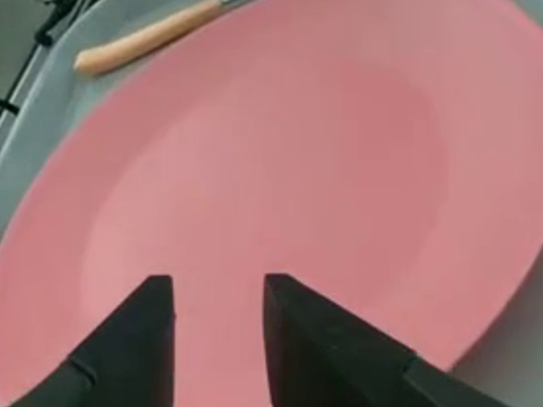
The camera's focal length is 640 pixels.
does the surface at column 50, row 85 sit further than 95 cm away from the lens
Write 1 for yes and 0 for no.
0
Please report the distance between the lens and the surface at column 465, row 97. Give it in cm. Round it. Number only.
24
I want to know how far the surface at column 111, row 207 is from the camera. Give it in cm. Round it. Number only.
30
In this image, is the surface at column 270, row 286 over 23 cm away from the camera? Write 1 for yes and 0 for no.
0
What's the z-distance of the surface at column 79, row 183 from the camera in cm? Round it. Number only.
32
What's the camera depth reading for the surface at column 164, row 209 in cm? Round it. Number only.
29
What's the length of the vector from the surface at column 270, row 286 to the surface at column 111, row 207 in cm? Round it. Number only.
22
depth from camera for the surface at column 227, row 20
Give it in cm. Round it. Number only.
34
